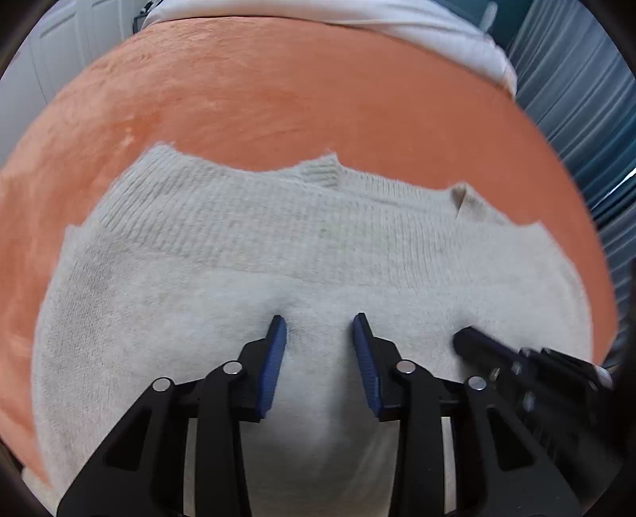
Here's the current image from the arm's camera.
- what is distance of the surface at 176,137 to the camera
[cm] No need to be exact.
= 18
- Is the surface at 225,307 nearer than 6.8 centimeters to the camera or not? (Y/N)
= N
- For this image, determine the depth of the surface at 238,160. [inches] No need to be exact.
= 7
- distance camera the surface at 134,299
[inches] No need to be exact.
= 4
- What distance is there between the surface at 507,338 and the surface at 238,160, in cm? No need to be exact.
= 26
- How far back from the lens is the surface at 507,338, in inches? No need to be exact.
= 6
